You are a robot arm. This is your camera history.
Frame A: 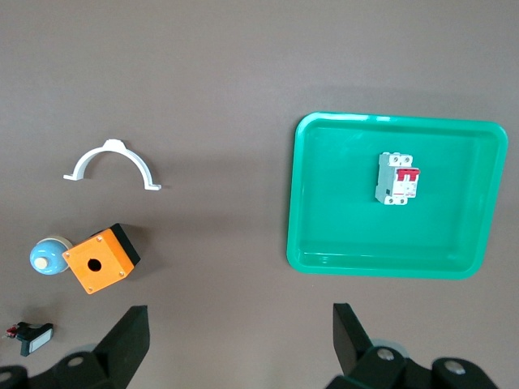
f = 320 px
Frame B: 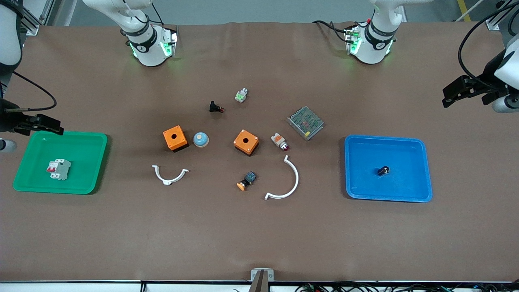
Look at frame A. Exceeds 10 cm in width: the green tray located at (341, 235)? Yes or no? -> Yes
